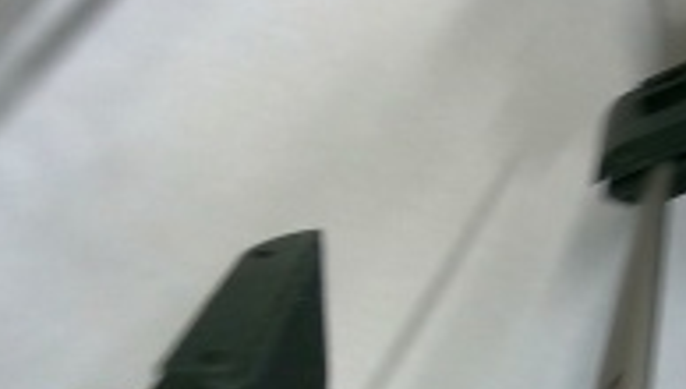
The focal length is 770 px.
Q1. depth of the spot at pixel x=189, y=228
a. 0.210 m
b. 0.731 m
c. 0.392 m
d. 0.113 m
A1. a

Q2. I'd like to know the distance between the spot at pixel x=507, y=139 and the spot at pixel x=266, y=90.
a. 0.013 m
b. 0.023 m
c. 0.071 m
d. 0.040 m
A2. c

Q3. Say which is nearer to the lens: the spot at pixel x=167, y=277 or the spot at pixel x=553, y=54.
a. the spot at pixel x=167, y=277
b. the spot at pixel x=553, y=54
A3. a

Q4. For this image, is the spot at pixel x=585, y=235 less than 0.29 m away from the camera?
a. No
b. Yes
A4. b

